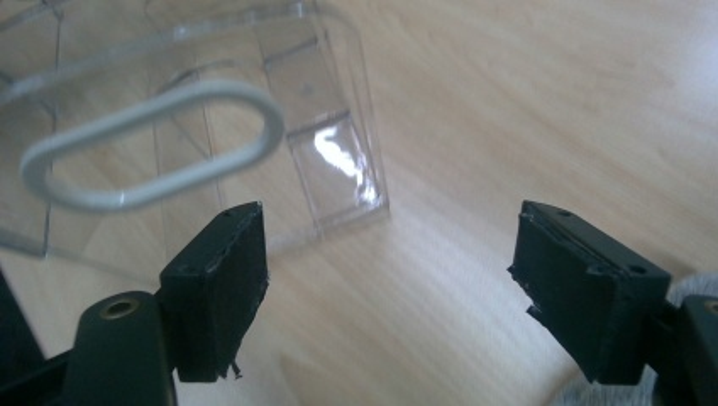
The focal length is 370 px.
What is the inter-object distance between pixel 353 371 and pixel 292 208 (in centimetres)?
10.2

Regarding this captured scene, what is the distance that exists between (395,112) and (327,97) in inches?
2.06

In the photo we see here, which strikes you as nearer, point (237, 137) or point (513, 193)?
point (513, 193)

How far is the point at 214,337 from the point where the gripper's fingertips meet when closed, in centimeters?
6.0

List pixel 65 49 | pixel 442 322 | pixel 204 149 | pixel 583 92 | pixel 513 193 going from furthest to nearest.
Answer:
1. pixel 65 49
2. pixel 204 149
3. pixel 583 92
4. pixel 513 193
5. pixel 442 322

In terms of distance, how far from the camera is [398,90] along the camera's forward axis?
262 millimetres

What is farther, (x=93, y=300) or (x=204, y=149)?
(x=204, y=149)

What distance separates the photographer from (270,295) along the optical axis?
0.696ft

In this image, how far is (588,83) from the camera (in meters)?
0.24

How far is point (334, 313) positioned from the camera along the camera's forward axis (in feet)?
0.66

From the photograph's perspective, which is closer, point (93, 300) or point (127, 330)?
point (127, 330)

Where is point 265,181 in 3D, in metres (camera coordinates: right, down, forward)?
(-0.062, -0.014, 0.246)

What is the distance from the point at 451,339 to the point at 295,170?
5.55 inches

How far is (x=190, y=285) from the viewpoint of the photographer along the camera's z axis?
0.07 meters

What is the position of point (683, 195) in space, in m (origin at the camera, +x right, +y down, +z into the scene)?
(0.179, -0.004, 0.201)

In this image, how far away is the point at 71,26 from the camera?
1.177 ft

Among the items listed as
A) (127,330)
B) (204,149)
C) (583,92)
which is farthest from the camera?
(204,149)

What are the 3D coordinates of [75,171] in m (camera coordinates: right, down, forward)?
(-0.214, -0.023, 0.276)

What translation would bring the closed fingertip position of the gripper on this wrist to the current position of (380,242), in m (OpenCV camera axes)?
(0.004, 0.017, 0.103)

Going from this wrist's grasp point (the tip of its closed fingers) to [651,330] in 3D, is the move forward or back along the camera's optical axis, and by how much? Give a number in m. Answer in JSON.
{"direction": "back", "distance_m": 0.048}

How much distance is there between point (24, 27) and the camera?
369 mm

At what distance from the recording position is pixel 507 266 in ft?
0.65

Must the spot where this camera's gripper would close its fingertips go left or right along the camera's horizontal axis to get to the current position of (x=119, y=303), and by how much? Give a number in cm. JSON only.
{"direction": "left", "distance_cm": 5.2}

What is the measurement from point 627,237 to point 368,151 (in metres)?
0.15

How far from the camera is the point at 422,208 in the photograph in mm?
221

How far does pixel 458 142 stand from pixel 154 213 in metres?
0.21

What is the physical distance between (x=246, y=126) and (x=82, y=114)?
0.498ft
